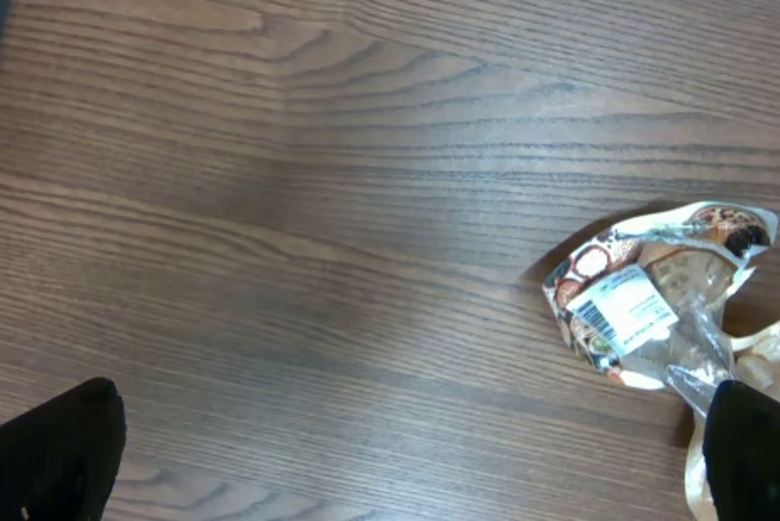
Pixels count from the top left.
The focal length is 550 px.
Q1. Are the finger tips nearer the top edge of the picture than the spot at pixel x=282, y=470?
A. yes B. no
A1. A.

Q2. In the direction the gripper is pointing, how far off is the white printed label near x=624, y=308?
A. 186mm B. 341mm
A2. A.

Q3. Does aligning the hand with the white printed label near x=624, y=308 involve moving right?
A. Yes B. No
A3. A.

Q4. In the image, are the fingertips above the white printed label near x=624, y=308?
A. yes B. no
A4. B.

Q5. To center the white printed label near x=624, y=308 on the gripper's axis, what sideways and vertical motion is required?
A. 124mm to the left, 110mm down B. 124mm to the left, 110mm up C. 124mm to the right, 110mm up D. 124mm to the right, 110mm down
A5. D.

